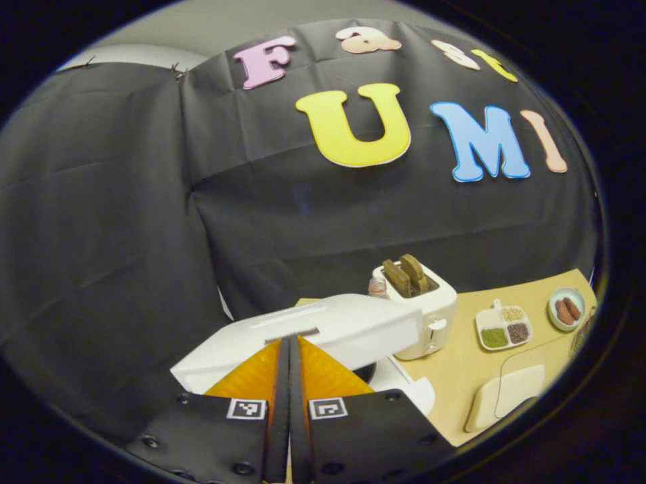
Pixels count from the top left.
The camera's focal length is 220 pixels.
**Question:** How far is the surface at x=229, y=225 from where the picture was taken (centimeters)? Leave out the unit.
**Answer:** 86.2

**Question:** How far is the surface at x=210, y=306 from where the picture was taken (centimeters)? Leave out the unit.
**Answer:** 84.4

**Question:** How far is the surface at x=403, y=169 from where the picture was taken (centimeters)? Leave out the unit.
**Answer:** 63.3

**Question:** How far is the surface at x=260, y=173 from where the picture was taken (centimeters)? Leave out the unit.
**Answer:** 75.5

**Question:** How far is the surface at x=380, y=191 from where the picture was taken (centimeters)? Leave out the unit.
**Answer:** 67.9

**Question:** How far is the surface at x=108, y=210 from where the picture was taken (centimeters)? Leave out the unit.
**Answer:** 43.9

